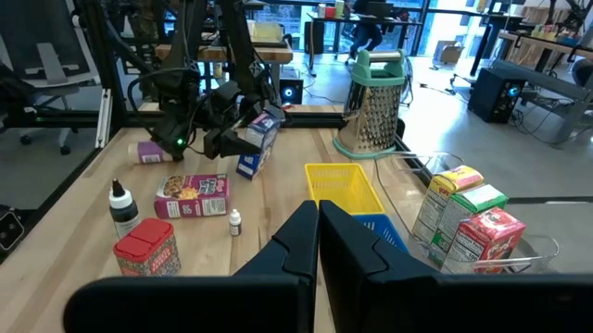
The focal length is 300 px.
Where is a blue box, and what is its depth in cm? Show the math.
Position in the image: (262, 129)
Opposite edges: (246, 178), (267, 114)
Span in the image = √((267 − 246)² + (178 − 114)²) = 67 px
True span ≈ 13.9 cm
Distance from the camera = focal length × true span ÷ span in the image = 300 × 13.9 ÷ 67 = 62.2 cm
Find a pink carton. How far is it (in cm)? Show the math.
Position in the image: (192, 195)
Opposite edges: (155, 197), (228, 194)
Span in the image = √((228 − 155)² + (197 − 194)²) = 73 px
True span ≈ 12.2 cm
Distance from the camera = focal length × true span ÷ span in the image = 300 × 12.2 ÷ 73 = 50.1 cm
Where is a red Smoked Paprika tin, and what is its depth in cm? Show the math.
Position in the image: (145, 251)
Opposite edges: (113, 250), (176, 245)
Span in the image = √((176 − 113)² + (250 − 245)²) = 63 px
True span ≈ 7.5 cm
Distance from the camera = focal length × true span ÷ span in the image = 300 × 7.5 ÷ 63 = 35.7 cm
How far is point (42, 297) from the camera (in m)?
0.381
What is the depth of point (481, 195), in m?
0.401
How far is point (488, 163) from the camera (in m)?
2.453
